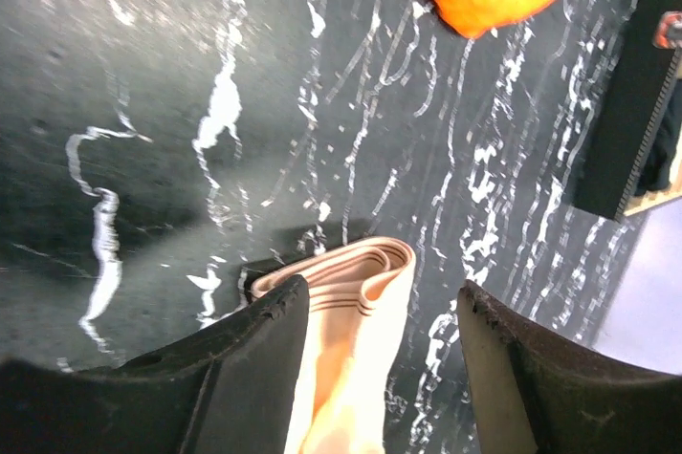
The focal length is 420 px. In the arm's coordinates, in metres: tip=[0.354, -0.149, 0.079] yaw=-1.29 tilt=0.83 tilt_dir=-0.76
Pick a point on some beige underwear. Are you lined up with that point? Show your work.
Beige underwear: pixel (360, 276)
Where the gripper would land if lowered vertically: (287, 223)
Gap right in the picture: about 0.030 m
Gap up in the picture: about -0.035 m
Picture right, in the arm's axes = (cos(yaw), sin(yaw)) = (cos(-1.29), sin(-1.29)) = (0.277, -0.961)
Picture up, in the arm's axes = (-sin(yaw), cos(yaw)) = (0.961, 0.277)
Move = gap right * picture right + gap up * picture up = 0.030 * (0.277, -0.961) + (-0.035) * (0.961, 0.277) = (-0.025, -0.039) m
Goal = tip + move = (0.354, -0.149) + (-0.025, -0.039) = (0.329, -0.188) m
Distance to move = sqrt((-0.025)^2 + (-0.039)^2) = 0.046 m
Lined up (within 0.02 m)? 0.046 >= 0.02, so no
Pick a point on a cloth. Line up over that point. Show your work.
Cloth: pixel (652, 182)
Where the gripper would land if lowered vertically: (287, 223)
Gap right in the picture: about 0.339 m
Gap up in the picture: about -0.049 m, after correcting for the viewing angle (in raw pixels, the point is above the landing spot)
Picture right, in the arm's axes = (cos(yaw), sin(yaw)) = (cos(-1.29), sin(-1.29)) = (0.277, -0.961)
Picture up, in the arm's axes = (-sin(yaw), cos(yaw)) = (0.961, 0.277)
Move = gap right * picture right + gap up * picture up = 0.339 * (0.277, -0.961) + (-0.049) * (0.961, 0.277) = (0.047, -0.339) m
Goal = tip + move = (0.354, -0.149) + (0.047, -0.339) = (0.401, -0.488) m
Distance to move = sqrt(0.047^2 + (-0.339)^2) = 0.342 m
Lined up before moving (within 0.02 m)? 0.342 >= 0.02, so no
